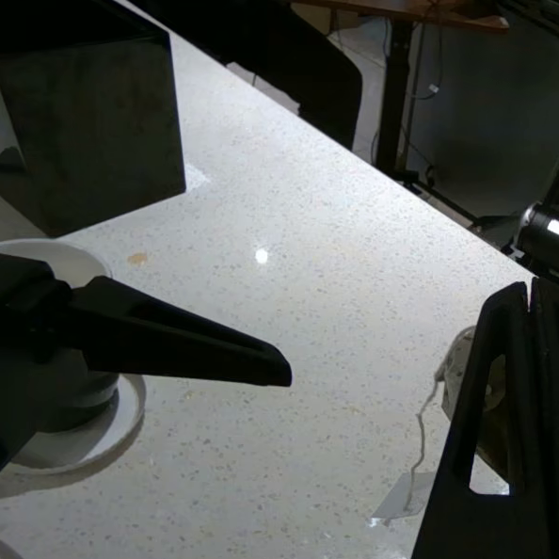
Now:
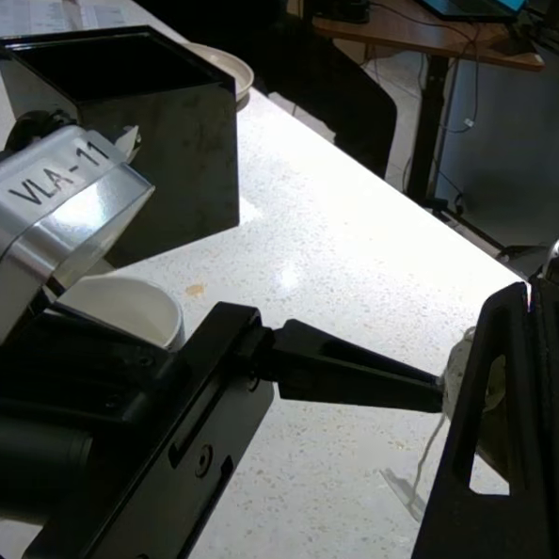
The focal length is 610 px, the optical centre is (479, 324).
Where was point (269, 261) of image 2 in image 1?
[218, 227]
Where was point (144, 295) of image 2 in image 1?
[74, 262]
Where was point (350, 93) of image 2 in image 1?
[311, 61]
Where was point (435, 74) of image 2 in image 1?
[398, 41]
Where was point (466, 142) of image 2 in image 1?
[434, 111]
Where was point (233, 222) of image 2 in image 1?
[180, 188]
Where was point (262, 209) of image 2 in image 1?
[210, 175]
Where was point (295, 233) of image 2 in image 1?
[245, 199]
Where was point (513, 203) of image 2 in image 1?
[484, 173]
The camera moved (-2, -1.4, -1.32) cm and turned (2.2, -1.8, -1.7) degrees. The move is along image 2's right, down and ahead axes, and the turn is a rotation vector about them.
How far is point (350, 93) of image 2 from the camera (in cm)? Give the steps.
Same point in image 1: (311, 61)
Lens distortion: small
With the camera's turn undone = (311, 61) rotated by (-2.2, 1.8, 1.7) degrees = (341, 86)
Parallax in x = 341 - 350 = -9 px, too small to triangulate
Estimated depth ≈ 149.8 cm
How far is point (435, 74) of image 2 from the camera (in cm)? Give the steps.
Same point in image 1: (398, 41)
Lens distortion: small
With the camera's turn undone = (398, 41) rotated by (-2.2, 1.8, 1.7) degrees = (427, 68)
Parallax in x = 427 - 435 = -8 px, too small to triangulate
Estimated depth ≈ 159.5 cm
